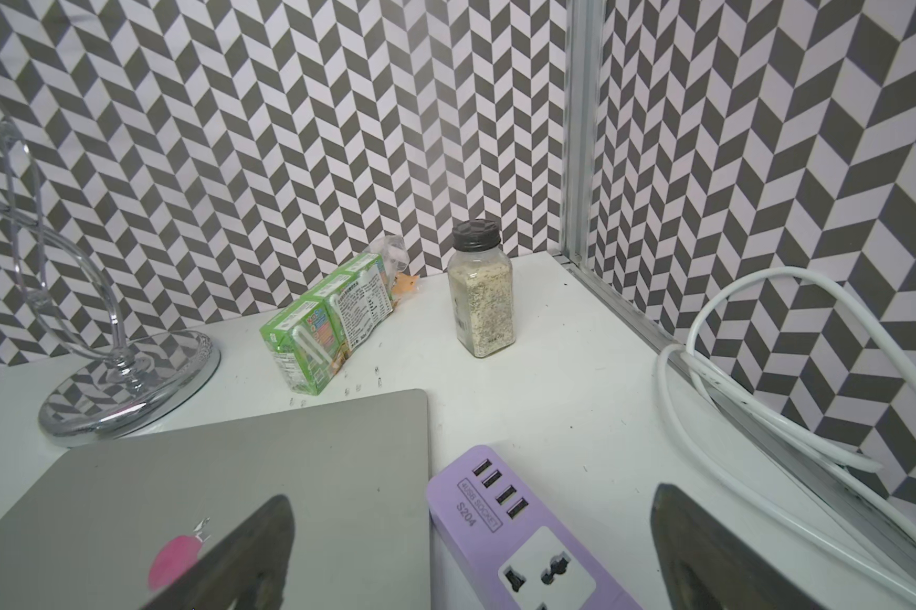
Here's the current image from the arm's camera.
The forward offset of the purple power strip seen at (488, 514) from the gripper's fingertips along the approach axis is 2.5 in.
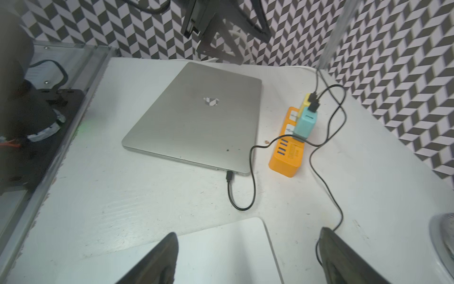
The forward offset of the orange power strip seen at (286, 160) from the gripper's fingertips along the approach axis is 6.8 in.
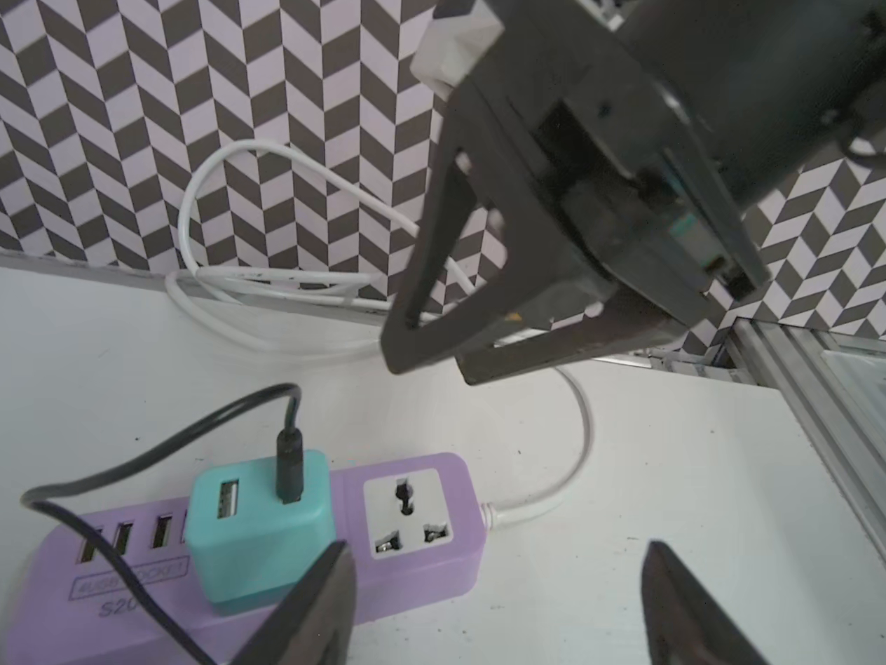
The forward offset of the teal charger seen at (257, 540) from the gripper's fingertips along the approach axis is 1.4 in.
